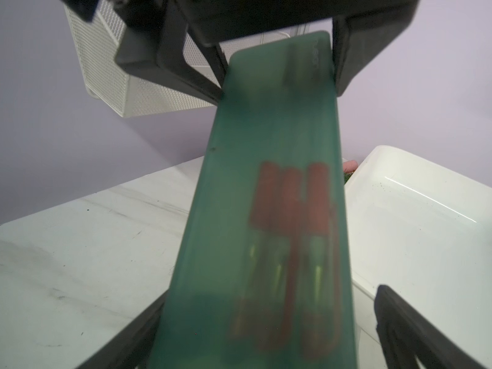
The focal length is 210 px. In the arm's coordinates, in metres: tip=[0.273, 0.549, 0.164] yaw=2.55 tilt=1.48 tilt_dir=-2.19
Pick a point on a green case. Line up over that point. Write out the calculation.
Green case: pixel (296, 320)
Where the gripper would land: (276, 298)
Gap right in the picture ≈ 0.001 m
Gap up in the picture ≈ -0.020 m
Picture right, in the arm's axes = (cos(yaw), sin(yaw)) = (cos(2.55), sin(2.55)) = (-0.830, 0.558)
Picture up, in the arm's axes = (-sin(yaw), cos(yaw)) = (-0.558, -0.830)
Move = gap right · picture right + gap up · picture up = 0.001 · (-0.830, 0.558) + (-0.020) · (-0.558, -0.830) = (0.010, 0.017) m
Goal = tip + move = (0.273, 0.549) + (0.010, 0.017) = (0.283, 0.566) m
Length of the move = √(0.010² + 0.017²) = 0.01972 m
Lined up before moving (within 0.02 m)? 0.01972 < 0.02, so yes
